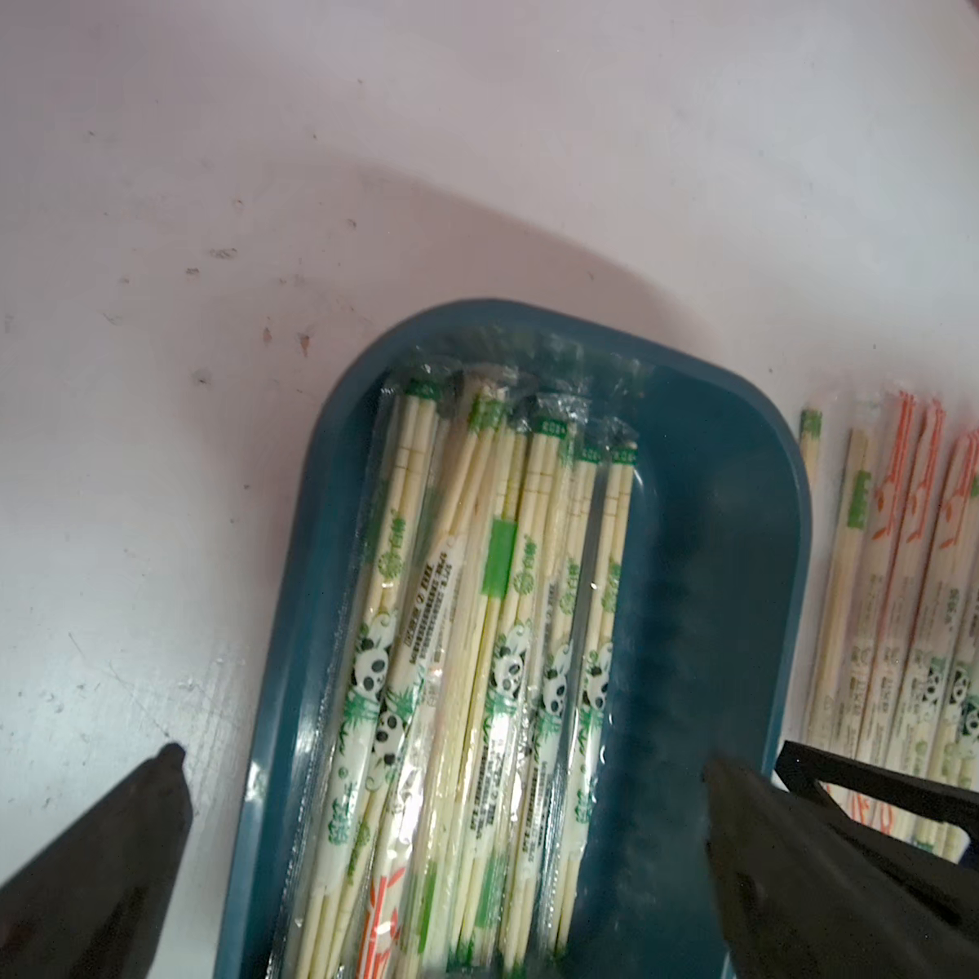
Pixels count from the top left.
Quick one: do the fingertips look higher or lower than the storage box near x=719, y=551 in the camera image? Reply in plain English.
The fingertips are lower in the camera image.
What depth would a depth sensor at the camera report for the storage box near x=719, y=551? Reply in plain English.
Looks like 19.1 centimeters.
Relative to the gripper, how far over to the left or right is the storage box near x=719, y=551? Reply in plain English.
About 9.9 centimeters to the right.
